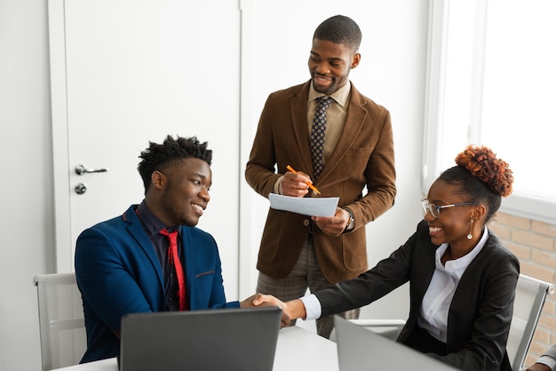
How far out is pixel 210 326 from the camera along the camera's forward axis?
1442 mm

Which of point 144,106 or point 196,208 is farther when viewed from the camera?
point 144,106

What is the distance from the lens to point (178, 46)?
11.0ft

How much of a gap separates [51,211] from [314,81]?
140 centimetres

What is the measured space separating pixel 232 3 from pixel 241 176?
2.84 feet

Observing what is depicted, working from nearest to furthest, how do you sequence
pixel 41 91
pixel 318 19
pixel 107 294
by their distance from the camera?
pixel 107 294, pixel 41 91, pixel 318 19

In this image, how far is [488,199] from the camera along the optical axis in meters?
2.16

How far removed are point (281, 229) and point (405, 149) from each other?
1534 mm

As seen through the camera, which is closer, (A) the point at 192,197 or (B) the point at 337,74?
(A) the point at 192,197

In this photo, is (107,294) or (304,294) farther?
(304,294)

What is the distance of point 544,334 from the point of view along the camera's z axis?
11.2 ft

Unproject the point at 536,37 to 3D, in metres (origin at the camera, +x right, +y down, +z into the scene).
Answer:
(1.31, -0.75, 3.56)

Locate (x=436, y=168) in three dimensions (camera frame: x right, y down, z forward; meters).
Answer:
(0.89, -0.09, 3.93)

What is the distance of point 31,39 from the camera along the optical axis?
120 inches

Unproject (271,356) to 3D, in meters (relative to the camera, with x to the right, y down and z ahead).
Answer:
(-0.01, 0.38, 1.57)

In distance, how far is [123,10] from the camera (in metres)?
3.20

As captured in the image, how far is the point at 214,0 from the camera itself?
3412 millimetres

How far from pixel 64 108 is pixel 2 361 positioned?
1188mm

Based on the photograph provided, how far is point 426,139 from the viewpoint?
3.98m

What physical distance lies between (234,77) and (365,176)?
1.06 meters

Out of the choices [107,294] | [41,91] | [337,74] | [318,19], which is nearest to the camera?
[107,294]

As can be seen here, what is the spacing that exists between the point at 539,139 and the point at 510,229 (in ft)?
1.58

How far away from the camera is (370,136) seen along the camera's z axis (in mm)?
2693
